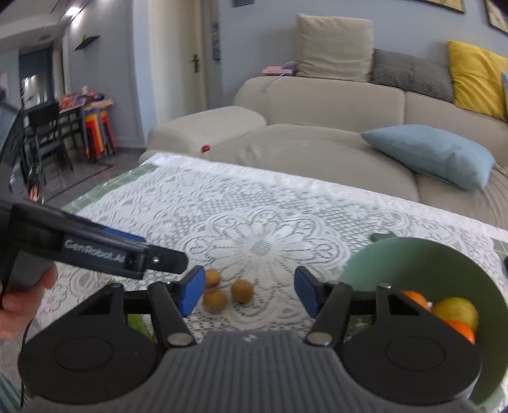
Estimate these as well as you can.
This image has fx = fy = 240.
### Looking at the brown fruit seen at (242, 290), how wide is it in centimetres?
2.5 centimetres

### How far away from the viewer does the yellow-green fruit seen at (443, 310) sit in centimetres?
16.0 centimetres

